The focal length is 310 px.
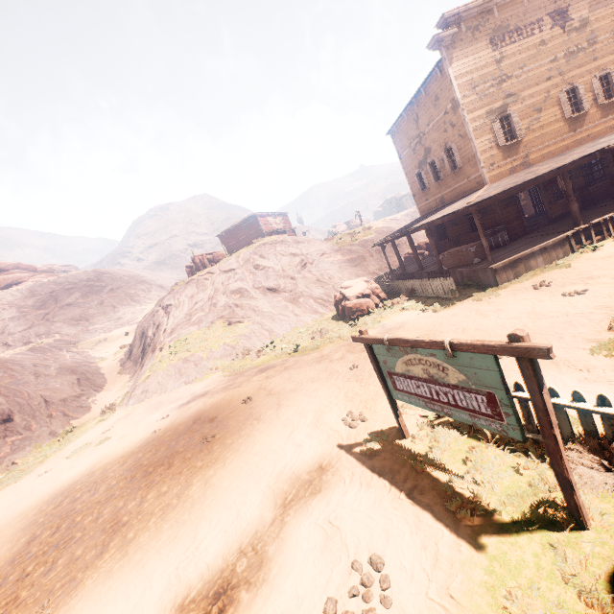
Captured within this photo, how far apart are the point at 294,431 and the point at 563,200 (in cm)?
1912

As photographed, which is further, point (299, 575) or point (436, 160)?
point (436, 160)

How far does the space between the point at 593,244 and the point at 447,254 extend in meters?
5.70

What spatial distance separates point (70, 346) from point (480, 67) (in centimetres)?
4946

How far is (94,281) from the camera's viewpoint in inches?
2141

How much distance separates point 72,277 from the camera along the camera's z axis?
53781mm

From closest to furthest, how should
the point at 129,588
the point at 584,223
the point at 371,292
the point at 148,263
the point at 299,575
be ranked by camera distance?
the point at 299,575 → the point at 129,588 → the point at 584,223 → the point at 371,292 → the point at 148,263

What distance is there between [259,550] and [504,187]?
1492 cm

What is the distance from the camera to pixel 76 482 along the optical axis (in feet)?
37.4

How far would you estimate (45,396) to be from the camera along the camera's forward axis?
76.0 feet

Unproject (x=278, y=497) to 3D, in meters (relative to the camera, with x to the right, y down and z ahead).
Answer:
(-0.55, 3.70, 5.96)

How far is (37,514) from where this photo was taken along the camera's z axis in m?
9.98

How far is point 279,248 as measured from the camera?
29.4 meters

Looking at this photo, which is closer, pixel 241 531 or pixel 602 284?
pixel 241 531

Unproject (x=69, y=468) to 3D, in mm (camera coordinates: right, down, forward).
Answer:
(-10230, 6965, 13227)

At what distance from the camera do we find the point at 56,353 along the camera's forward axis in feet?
117

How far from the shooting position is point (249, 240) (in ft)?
153

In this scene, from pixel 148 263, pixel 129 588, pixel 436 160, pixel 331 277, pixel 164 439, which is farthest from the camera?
pixel 148 263

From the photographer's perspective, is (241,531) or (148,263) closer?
(241,531)

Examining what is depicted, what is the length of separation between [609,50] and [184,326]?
105 feet

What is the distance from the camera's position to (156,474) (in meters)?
9.23

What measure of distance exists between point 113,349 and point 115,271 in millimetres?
27457

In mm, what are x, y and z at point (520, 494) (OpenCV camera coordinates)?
(2822, 2480, 4059)
